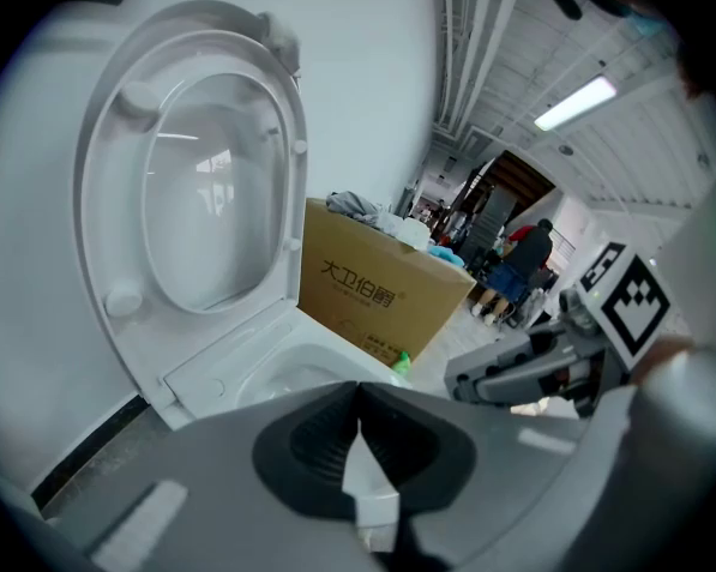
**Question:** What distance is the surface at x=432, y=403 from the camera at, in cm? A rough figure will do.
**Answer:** 7cm.

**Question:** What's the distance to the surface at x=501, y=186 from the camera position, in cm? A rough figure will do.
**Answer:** 304cm.

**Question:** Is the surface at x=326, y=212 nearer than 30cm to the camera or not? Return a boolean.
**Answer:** False

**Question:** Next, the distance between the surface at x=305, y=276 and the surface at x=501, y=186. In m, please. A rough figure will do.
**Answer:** 4.52m.

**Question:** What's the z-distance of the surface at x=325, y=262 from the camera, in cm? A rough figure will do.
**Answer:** 78cm.

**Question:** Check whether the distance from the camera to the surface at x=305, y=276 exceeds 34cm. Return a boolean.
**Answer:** True

